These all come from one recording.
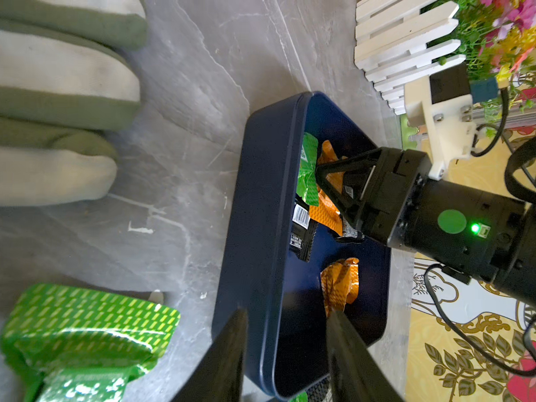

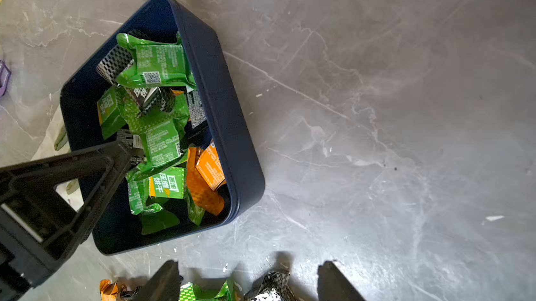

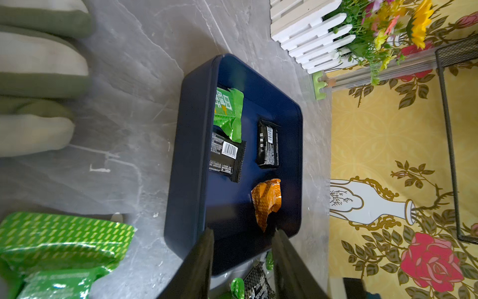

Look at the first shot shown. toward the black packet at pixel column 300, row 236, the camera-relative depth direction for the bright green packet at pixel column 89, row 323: farther
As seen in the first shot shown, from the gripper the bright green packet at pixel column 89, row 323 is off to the left.
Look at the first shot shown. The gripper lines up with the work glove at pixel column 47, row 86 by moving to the left.
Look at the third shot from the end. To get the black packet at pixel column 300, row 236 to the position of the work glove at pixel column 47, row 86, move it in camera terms 114mm left, 79mm up and 119mm back.
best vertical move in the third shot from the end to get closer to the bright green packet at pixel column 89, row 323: down
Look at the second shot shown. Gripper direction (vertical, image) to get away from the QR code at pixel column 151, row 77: down.
